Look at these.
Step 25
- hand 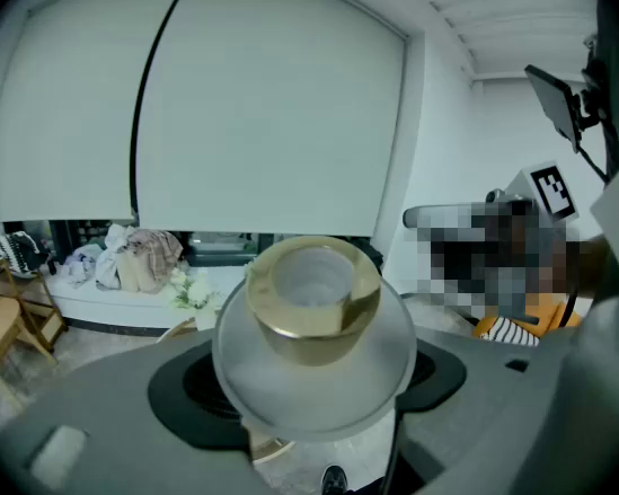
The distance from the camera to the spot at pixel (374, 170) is 115.8 centimeters.
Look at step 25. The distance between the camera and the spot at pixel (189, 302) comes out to 38.4 centimeters.
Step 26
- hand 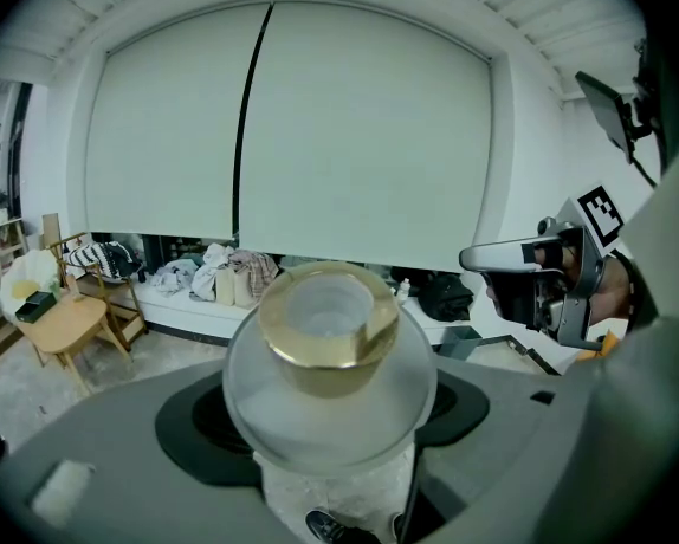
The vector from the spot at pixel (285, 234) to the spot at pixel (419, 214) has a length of 90.3 centimeters.
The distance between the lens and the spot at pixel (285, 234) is 110.0 centimeters.
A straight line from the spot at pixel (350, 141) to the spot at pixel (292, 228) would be 64.6 centimeters long.
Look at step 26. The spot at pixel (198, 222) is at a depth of 98.3 centimeters.
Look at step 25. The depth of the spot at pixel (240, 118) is 76.9 centimeters.
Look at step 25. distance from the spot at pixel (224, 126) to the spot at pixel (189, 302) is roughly 89.8 centimeters
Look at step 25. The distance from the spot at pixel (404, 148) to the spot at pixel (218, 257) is 165.6 centimeters.
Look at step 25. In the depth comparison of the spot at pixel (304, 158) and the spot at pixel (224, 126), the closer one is the spot at pixel (224, 126).
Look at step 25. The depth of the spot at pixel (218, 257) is 118.0 centimeters.
